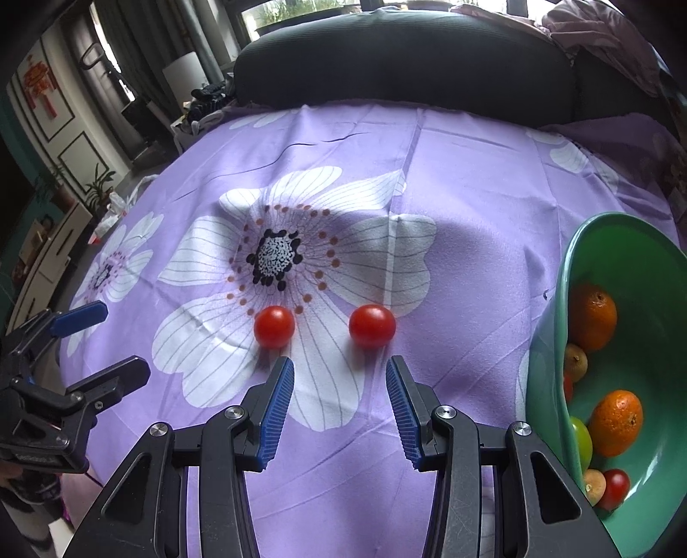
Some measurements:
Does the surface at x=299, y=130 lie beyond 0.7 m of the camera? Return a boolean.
false
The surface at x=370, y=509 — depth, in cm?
10.6 cm from the camera.
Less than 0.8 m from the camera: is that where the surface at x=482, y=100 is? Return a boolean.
true
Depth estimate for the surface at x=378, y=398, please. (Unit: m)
Around 0.145 m.
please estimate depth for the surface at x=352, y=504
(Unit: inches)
About 4.3 in.
